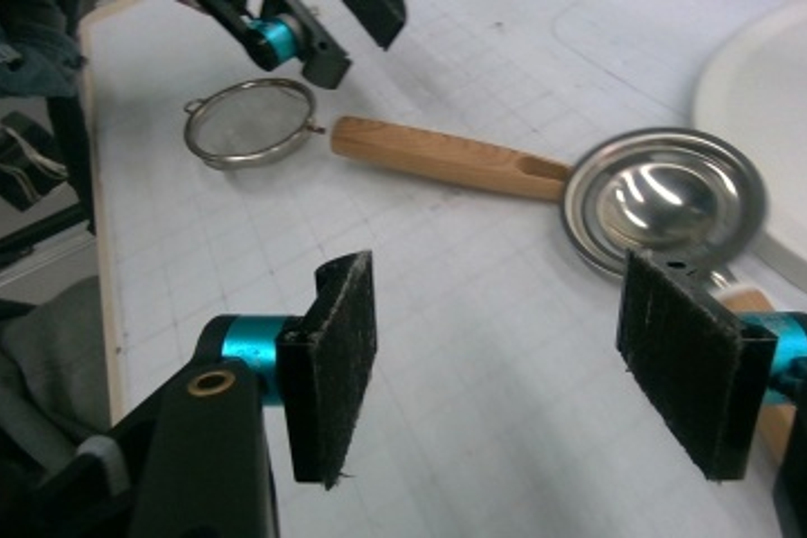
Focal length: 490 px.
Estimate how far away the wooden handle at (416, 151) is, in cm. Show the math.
Physical size ≈ 11.1 cm
Opposite edges: (332, 132), (564, 185)
Size in the image = sqrt((564 - 332)^2 + (185 - 132)^2) = 238 px
Depth = focal length * physical size / size in the image = 490 * 11.1 / 238 = 22.9 cm
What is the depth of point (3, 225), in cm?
136.1
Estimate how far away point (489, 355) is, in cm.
17.7
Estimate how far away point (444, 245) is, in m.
0.212
